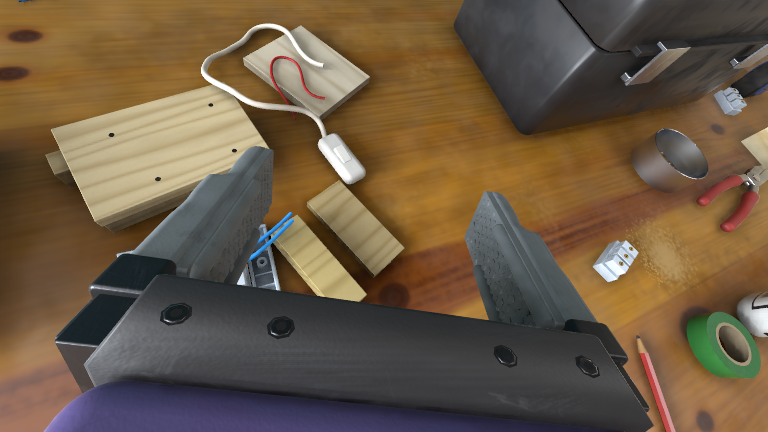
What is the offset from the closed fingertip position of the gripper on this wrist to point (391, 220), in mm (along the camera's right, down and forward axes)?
(10, 13, 162)

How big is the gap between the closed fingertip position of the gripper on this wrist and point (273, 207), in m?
0.17

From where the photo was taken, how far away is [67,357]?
0.06m

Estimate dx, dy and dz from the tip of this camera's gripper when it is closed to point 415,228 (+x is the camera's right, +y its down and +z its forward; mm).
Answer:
(34, 21, 165)

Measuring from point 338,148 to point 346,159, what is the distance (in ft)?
0.04

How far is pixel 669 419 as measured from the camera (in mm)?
290

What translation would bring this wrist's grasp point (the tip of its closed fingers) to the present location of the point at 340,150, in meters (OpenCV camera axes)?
(-0.039, -0.054, 0.162)

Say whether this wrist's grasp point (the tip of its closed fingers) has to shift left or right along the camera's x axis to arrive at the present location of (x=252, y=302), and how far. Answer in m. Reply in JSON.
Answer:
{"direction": "left", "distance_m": 0.022}

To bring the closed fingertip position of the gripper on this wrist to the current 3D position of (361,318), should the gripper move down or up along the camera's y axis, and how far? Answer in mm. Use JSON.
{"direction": "down", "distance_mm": 29}

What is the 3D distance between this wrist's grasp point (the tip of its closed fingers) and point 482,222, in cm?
4.9

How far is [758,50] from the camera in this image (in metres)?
0.41

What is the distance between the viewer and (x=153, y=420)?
0.04 m

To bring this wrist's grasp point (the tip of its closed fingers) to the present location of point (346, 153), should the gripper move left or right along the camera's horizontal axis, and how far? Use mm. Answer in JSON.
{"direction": "left", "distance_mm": 33}

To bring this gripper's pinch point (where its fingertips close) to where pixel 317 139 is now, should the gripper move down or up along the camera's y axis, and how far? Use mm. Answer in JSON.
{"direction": "up", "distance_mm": 69}

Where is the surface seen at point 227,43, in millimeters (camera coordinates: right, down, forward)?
(-172, -189, 360)

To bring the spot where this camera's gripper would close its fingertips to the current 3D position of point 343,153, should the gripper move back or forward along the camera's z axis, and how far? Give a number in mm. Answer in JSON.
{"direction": "forward", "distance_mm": 162}

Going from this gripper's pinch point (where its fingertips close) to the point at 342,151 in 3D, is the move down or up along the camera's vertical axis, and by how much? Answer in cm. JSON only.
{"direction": "up", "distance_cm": 5.3}

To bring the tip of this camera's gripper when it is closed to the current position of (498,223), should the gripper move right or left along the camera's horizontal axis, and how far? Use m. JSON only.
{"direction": "right", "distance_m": 0.049}
